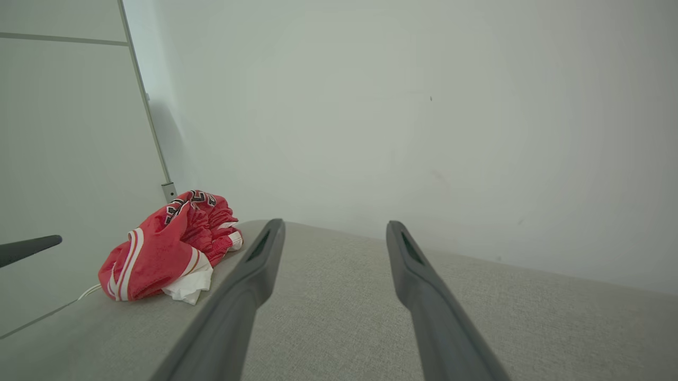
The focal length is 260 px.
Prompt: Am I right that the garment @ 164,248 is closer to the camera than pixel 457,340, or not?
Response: No.

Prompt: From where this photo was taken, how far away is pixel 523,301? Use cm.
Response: 27.2 cm.

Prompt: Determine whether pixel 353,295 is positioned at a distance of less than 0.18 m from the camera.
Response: No.

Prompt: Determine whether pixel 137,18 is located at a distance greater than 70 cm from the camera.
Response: Yes.

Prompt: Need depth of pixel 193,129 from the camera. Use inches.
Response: 40.8 in.

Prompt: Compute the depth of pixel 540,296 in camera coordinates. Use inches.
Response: 10.9 in.

